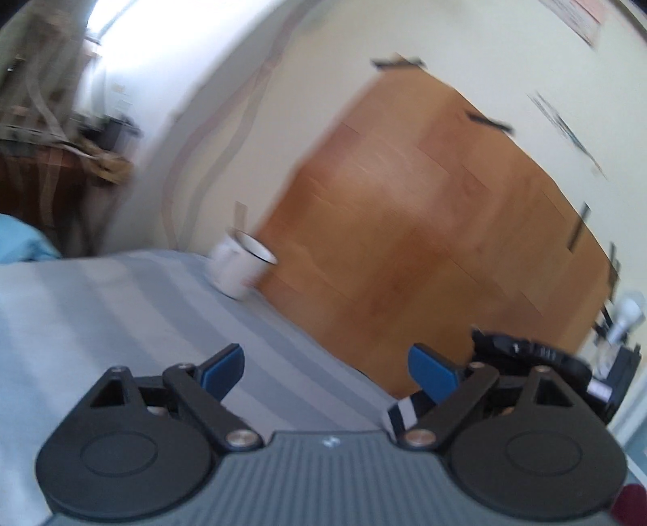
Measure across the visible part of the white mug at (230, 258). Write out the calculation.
Actual span ~ 8.8 cm
Edge pixels: (215, 244), (256, 282)
Span in pixels = sqrt((256 - 215)**2 + (282 - 244)**2) = 56 px
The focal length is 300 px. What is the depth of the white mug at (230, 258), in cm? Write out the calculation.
Depth = focal length * actual span / span in pixels = 300 * 8.8 / 56 = 47.1 cm
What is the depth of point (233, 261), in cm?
44.1
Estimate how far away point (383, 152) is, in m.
0.512
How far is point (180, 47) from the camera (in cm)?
39.1
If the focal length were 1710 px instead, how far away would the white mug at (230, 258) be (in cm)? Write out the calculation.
Depth = focal length * actual span / span in pixels = 1710 * 8.8 / 56 = 268.7 cm
